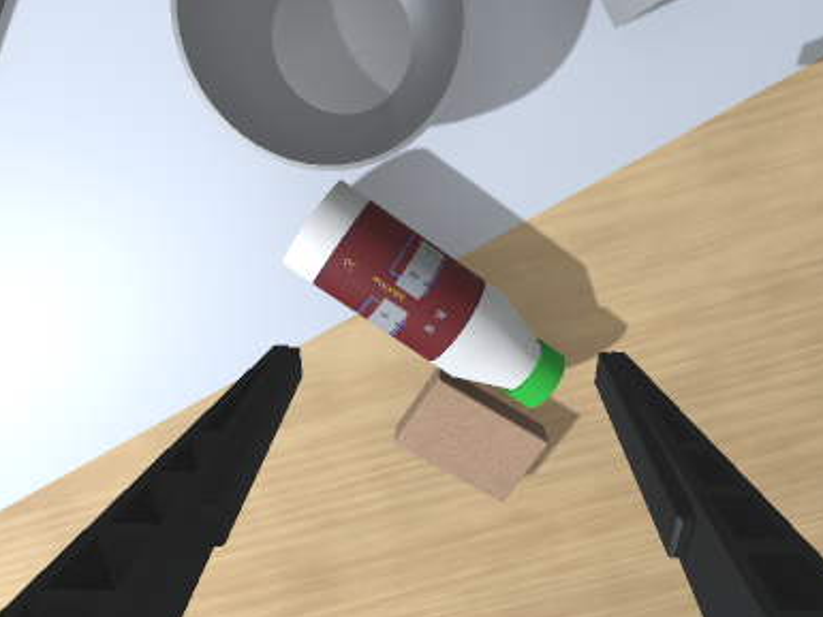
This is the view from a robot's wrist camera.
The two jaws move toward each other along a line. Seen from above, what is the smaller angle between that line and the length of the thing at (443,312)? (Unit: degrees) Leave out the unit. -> 35
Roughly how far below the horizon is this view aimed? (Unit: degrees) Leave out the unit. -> 72
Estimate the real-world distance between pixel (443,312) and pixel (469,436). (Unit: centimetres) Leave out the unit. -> 8.0
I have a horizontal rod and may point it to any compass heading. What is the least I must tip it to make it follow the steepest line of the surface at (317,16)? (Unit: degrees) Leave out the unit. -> 0
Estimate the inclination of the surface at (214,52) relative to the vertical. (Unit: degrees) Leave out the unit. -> 20
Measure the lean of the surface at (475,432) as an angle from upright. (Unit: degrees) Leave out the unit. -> 90
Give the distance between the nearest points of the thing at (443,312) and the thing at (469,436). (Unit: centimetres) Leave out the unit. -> 0.8
